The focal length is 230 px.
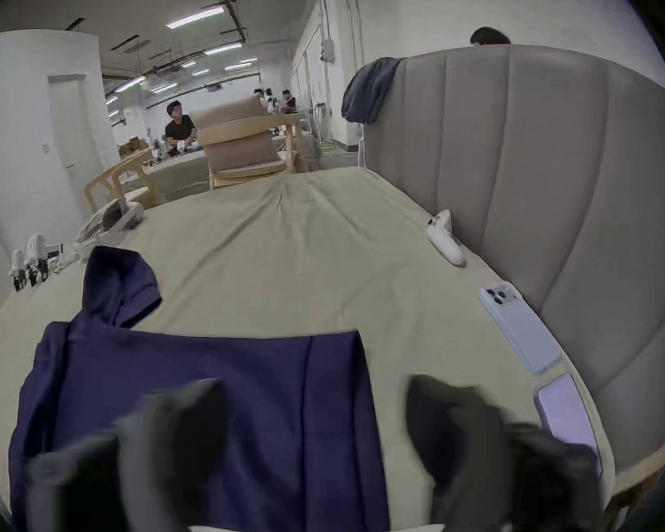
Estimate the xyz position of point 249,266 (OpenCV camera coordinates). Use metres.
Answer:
(-0.143, 0.000, 0.388)

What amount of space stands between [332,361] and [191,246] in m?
0.418

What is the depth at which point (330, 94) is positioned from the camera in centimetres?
336.2

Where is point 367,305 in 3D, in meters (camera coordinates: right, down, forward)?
(0.048, 0.053, 0.313)

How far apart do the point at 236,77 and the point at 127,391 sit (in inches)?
313.93

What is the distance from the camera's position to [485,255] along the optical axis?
1.214ft

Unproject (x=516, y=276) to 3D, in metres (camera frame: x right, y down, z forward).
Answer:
(0.297, 0.013, 0.302)

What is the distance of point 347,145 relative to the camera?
3263 millimetres

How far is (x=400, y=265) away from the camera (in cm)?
37.9

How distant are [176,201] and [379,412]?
3.138ft

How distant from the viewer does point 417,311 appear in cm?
30.1

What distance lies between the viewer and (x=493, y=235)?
340 millimetres

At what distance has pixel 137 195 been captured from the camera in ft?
3.623

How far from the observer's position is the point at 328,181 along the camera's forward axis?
74.0 cm

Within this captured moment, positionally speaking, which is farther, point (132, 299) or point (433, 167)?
point (433, 167)

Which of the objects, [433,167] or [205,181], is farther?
[205,181]

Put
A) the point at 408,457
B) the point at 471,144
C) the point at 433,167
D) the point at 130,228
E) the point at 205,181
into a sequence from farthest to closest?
the point at 205,181, the point at 130,228, the point at 433,167, the point at 471,144, the point at 408,457

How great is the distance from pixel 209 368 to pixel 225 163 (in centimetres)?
121.7

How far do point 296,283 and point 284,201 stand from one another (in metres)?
0.339

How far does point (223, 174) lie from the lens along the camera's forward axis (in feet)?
3.880

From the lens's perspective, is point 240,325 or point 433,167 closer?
point 240,325

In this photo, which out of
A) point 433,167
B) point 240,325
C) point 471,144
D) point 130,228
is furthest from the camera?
point 130,228

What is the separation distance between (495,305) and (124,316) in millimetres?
588
